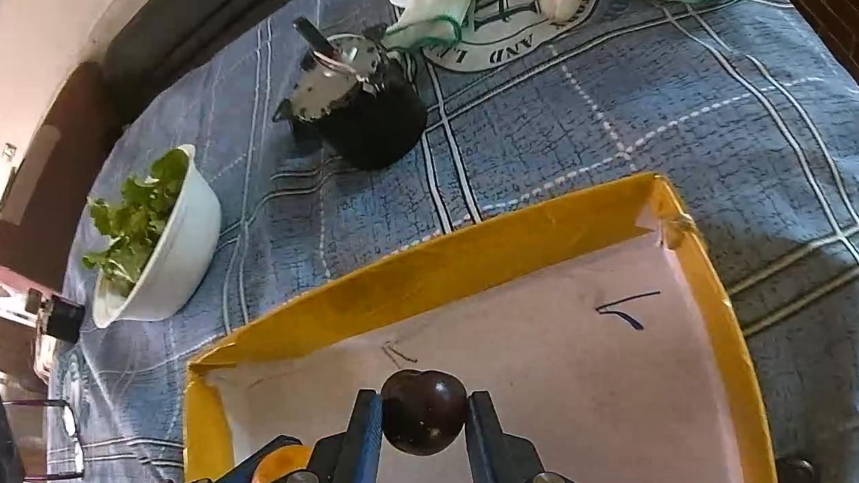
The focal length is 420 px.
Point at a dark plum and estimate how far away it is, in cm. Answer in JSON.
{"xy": [423, 419], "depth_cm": 11.6}
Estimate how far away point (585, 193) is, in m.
0.114
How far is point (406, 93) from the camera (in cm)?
20.3
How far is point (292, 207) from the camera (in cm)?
24.6
